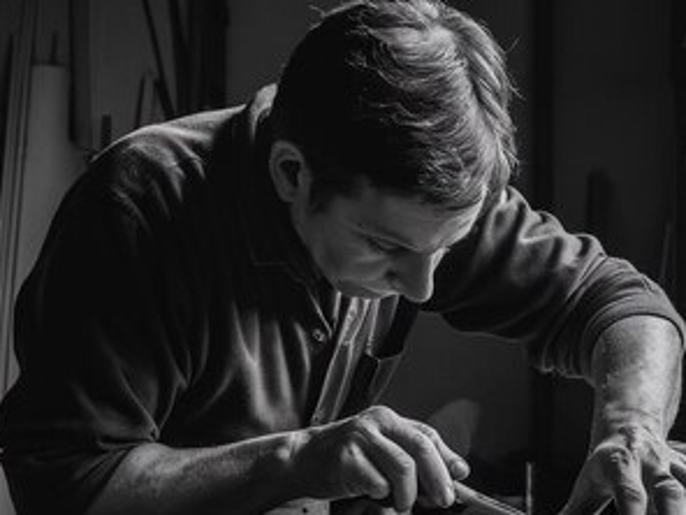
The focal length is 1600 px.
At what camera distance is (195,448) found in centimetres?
213

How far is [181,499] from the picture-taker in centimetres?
199

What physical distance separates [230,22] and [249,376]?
15.3ft

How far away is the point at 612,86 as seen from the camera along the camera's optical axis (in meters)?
6.61

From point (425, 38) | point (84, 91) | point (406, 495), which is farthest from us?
point (84, 91)

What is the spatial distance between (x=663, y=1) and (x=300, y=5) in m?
1.51

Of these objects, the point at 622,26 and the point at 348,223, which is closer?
the point at 348,223

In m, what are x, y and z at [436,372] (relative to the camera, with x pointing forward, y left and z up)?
(6.50, -0.38, -0.47)

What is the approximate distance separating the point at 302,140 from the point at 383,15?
192 millimetres

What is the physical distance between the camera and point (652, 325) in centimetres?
238

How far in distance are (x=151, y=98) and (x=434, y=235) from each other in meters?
4.67

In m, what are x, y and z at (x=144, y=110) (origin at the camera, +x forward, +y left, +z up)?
(6.56, 0.80, 0.59)

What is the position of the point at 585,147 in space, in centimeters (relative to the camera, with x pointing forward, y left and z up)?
(659, -100, 46)

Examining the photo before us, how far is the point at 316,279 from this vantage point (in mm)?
2248

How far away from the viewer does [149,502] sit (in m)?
2.00

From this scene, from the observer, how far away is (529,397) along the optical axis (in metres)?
6.43

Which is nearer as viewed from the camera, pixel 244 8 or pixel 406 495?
pixel 406 495

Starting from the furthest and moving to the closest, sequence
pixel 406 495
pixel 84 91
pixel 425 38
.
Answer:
pixel 84 91 → pixel 425 38 → pixel 406 495

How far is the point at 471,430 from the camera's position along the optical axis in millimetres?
6276

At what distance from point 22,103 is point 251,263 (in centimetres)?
425

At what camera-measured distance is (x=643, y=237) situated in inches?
254

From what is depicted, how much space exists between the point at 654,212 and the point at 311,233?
452cm

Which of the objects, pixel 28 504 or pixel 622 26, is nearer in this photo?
pixel 28 504
